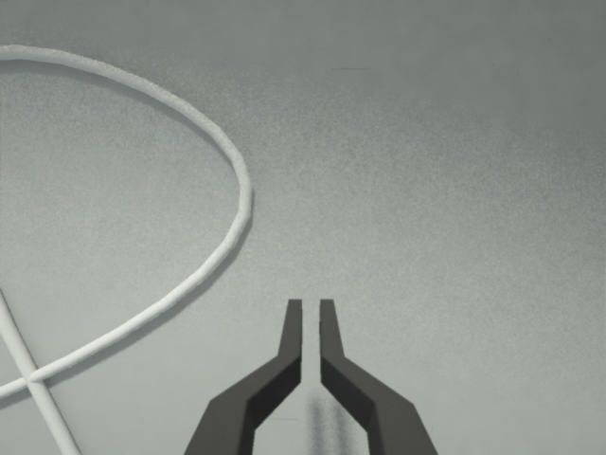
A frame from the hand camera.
What's the distance to the point at <159, 88> from the camera position?
14.1 cm
In the actual world, the point at <434, 297> is how far from the point at <291, 233>?
7.7 cm
Distance of the point at <434, 297> from the lens?
14.8 cm
Find the distance between the point at <291, 233> and the camera.
14.8 cm
I want to know how far the point at <159, 88> is from the point at <389, 326>.
15.8 cm
